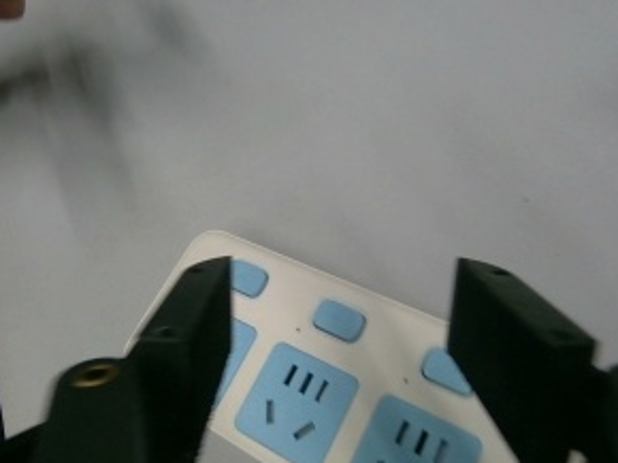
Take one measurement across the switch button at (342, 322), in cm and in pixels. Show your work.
Physical span ≈ 1.8 cm
Edge pixels: (316, 309), (360, 331)
Span in pixels = √((360 - 316)² + (331 - 309)²) = 49 px
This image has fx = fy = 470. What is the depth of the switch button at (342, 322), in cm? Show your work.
Distance from the camera = focal length · physical span / span in pixels = 470 · 1.8 / 49 = 17.3 cm
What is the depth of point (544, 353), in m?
0.070
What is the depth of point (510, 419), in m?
0.079
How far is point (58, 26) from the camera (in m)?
0.356
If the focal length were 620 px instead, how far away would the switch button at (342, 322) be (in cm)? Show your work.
Distance from the camera = focal length · physical span / span in pixels = 620 · 1.8 / 49 = 22.8 cm
